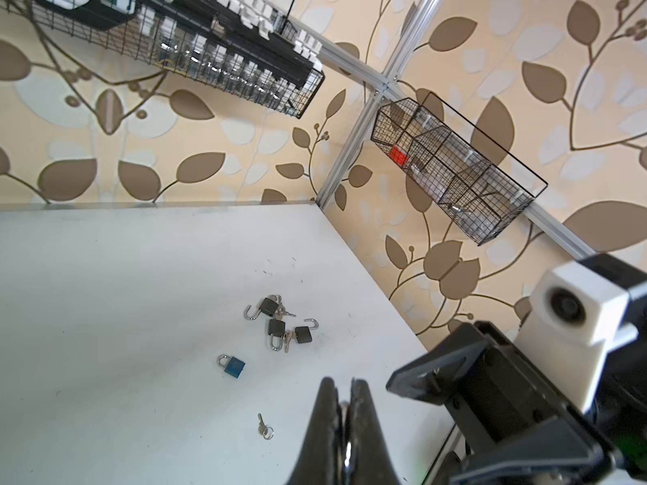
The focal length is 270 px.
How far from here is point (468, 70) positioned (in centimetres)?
63.2

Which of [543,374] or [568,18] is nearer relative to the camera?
[543,374]

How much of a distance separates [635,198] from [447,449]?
1.902ft

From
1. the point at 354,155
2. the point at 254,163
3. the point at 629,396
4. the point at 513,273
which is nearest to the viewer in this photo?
the point at 629,396

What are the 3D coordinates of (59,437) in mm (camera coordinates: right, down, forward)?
(-297, 208, 336)

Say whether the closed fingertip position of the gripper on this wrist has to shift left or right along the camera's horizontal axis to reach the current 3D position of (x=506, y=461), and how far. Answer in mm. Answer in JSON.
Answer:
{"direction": "right", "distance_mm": 83}

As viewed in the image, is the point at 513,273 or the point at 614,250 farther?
the point at 513,273

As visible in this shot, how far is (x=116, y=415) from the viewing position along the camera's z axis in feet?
1.208

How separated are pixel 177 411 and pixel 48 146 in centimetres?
45.0

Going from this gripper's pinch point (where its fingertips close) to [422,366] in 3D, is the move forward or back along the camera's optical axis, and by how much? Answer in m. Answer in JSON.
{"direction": "forward", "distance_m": 0.075}

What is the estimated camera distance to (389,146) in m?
0.679

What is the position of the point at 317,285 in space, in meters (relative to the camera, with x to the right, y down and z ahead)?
(-0.011, 0.101, 0.684)

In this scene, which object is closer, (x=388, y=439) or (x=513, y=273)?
(x=388, y=439)

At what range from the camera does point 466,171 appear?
2.041 ft

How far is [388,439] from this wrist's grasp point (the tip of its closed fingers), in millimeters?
512

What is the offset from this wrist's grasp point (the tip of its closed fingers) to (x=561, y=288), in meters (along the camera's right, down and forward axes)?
(0.122, -0.027, 0.043)

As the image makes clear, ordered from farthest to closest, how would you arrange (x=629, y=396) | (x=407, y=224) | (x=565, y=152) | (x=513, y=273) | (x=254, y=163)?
1. (x=407, y=224)
2. (x=254, y=163)
3. (x=513, y=273)
4. (x=565, y=152)
5. (x=629, y=396)

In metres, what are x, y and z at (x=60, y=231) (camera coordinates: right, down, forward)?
(-0.440, -0.018, 0.499)

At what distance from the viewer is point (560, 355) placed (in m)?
0.155

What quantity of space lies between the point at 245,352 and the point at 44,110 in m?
0.470

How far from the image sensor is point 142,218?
591 millimetres

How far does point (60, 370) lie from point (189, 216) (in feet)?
1.148

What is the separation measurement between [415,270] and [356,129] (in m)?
0.450

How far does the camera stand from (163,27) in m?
0.331

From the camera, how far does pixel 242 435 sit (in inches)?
16.10

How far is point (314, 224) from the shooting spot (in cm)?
85.9

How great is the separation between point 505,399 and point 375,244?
2.349 ft
